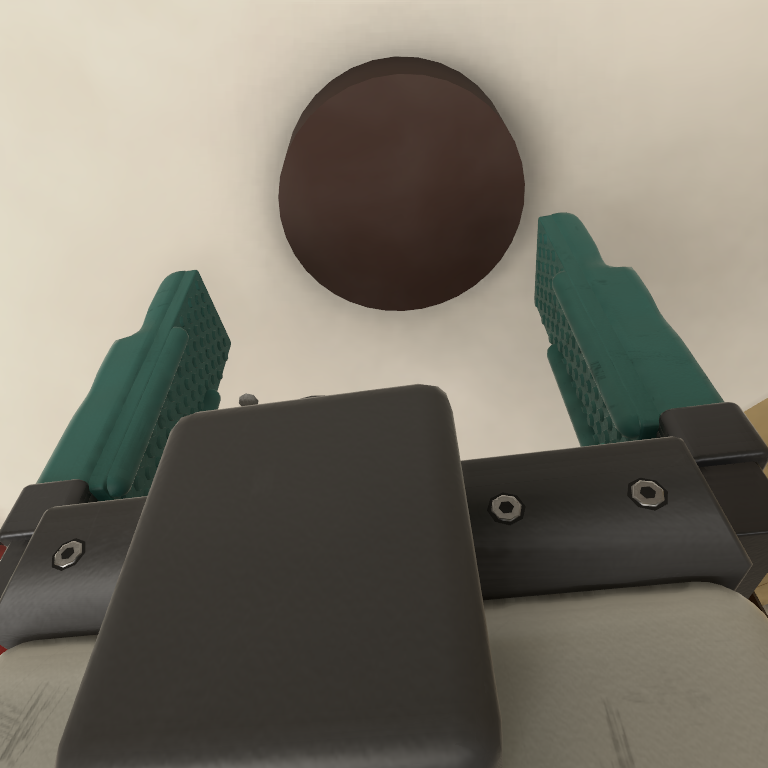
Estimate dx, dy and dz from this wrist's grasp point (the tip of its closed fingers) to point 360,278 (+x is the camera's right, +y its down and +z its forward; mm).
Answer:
(-5, -9, 35)

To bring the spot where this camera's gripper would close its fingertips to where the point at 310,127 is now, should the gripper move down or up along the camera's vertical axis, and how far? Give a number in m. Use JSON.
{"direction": "up", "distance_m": 0.046}

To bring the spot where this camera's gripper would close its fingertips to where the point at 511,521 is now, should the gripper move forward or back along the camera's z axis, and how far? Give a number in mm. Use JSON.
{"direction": "back", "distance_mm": 88}

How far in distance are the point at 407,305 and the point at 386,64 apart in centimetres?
7.8

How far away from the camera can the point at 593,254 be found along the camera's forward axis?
0.125 meters

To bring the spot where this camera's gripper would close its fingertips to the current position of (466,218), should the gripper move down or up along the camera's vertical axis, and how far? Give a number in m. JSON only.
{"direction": "up", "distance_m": 0.026}

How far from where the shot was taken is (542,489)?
2.75 inches

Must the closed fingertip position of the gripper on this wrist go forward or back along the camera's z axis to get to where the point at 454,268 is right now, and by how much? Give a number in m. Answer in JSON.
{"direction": "forward", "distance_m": 0.033}

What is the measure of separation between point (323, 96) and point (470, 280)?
0.077 metres

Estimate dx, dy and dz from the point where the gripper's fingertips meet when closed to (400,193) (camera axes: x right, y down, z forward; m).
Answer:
(0.009, -0.032, 0.014)

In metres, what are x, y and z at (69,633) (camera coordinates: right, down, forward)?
(-0.040, 0.032, 0.067)

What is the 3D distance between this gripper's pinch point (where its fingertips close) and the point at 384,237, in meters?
0.032

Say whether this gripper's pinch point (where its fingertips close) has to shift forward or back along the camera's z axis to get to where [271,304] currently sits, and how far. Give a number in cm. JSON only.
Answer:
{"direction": "forward", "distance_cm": 6.6}

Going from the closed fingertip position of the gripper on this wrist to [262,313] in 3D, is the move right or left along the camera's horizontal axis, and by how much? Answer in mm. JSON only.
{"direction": "left", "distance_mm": 48}

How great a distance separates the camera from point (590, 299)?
113mm

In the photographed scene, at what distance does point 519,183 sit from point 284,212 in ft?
0.250

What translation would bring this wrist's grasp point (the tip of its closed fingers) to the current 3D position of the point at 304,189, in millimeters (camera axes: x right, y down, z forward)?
(-21, -33, 12)

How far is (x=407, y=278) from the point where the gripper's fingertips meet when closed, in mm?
39

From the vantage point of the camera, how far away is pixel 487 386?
25.8 cm

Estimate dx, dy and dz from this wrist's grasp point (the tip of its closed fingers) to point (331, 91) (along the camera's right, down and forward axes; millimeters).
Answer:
(-12, -56, -1)
